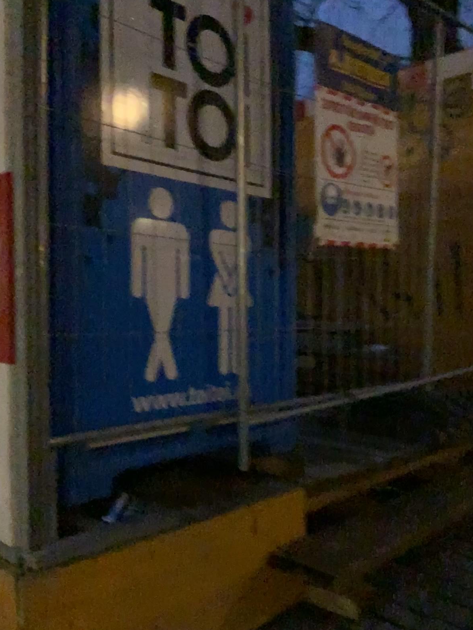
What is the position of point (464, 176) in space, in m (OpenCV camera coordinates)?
(1.37, -0.84, 3.86)

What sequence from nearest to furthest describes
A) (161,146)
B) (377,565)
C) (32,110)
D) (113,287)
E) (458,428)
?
1. (32,110)
2. (113,287)
3. (161,146)
4. (377,565)
5. (458,428)

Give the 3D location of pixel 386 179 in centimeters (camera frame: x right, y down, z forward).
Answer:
(69, -62, 294)

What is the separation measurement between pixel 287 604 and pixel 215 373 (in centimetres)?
89

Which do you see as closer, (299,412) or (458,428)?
(299,412)

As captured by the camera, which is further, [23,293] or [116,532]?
[116,532]

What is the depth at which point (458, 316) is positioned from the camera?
3.89 m

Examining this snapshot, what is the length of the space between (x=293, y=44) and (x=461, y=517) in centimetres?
219

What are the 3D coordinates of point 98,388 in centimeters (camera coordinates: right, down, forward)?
(-42, 22, 194)

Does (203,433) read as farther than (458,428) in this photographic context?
No

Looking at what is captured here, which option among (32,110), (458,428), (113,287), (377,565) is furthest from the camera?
(458,428)

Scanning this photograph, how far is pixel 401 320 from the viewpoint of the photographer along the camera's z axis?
4255 millimetres

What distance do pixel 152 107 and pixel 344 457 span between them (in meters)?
1.72

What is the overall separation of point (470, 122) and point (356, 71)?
1415 mm

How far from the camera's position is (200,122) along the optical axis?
2243mm

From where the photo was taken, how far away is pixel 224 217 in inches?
91.6

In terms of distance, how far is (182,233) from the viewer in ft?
7.14

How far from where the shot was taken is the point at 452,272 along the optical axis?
12.9 feet

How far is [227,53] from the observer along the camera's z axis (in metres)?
2.35

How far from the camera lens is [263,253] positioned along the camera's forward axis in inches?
96.0

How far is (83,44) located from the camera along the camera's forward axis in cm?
190

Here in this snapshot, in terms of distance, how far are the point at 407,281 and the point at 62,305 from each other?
288 cm

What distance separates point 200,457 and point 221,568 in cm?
60
